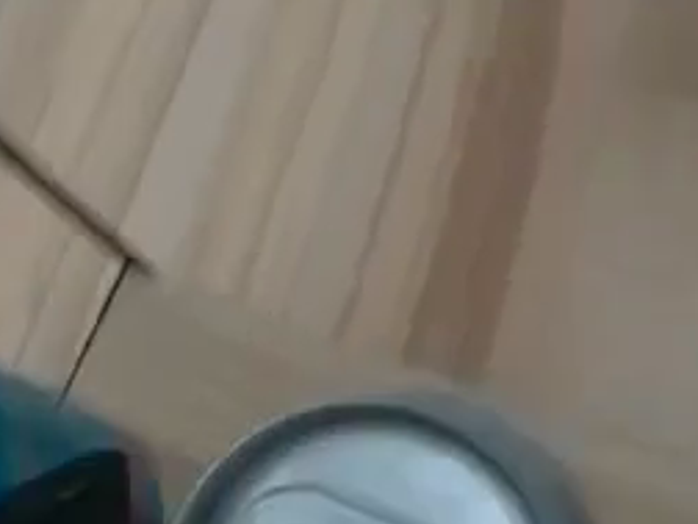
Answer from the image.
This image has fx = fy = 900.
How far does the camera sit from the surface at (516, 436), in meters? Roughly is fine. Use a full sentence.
The distance from the camera to the surface at (516, 436) is 0.24 m.

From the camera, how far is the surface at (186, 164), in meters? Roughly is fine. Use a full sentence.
Seen from the camera, the surface at (186, 164) lies at a depth of 0.34 m.

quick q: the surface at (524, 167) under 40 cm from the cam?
yep

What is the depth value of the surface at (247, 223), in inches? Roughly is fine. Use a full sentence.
The distance from the camera to the surface at (247, 223) is 13 in.

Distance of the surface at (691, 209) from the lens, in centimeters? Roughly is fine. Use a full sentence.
Relative to the camera, the surface at (691, 209) sits at a depth of 30 cm.

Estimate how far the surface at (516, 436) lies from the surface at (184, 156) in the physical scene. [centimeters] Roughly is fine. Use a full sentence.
A straight line from the surface at (184, 156) to the surface at (516, 436) would be 18 cm long.

